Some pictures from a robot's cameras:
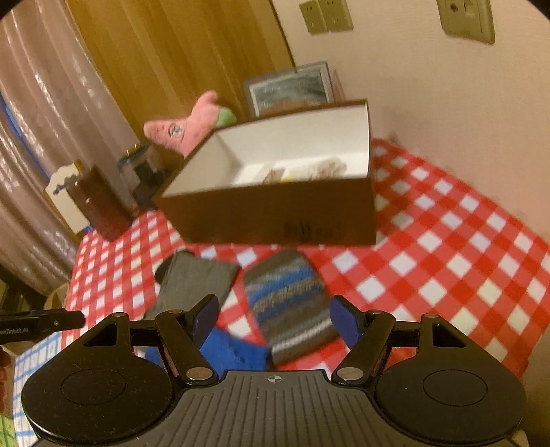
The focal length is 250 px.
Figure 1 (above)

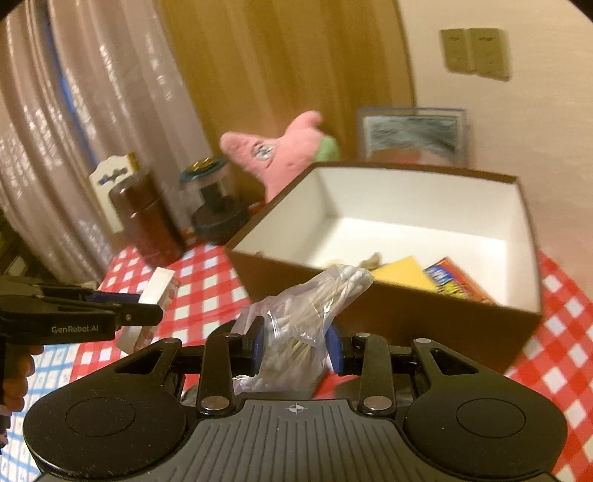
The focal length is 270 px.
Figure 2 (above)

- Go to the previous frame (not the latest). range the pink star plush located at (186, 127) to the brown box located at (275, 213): 39 centimetres
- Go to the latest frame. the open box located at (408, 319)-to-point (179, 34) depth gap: 16 centimetres
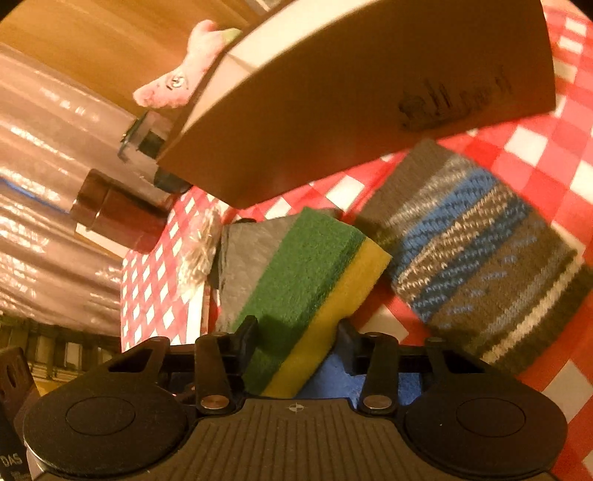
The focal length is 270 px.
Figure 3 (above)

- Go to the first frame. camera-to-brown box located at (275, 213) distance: 33 centimetres
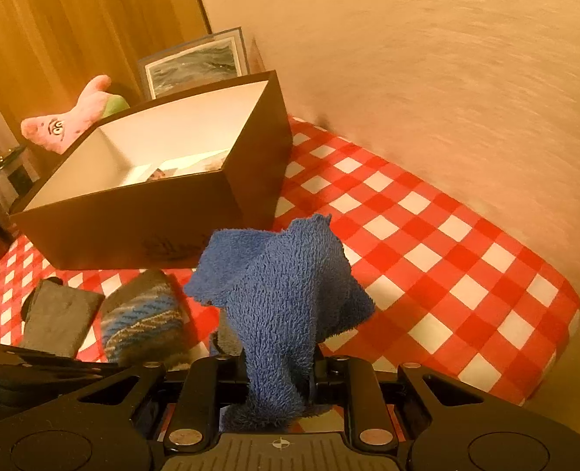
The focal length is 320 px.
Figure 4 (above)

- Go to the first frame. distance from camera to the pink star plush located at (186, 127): 56 centimetres
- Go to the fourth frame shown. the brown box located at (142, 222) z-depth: 29 centimetres
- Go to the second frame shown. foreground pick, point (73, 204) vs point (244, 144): point (244, 144)
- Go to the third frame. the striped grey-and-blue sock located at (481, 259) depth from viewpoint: 11 centimetres
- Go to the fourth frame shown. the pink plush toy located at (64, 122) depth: 50 centimetres
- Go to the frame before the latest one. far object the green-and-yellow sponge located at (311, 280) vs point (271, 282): point (271, 282)
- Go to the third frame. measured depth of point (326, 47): 12 centimetres
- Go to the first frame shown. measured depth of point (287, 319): 28 centimetres
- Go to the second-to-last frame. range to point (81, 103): 87 centimetres
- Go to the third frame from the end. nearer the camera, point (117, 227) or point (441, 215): point (441, 215)
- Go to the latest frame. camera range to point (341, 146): 44 centimetres
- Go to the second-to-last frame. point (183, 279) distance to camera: 29 centimetres
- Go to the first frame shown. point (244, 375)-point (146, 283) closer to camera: point (244, 375)
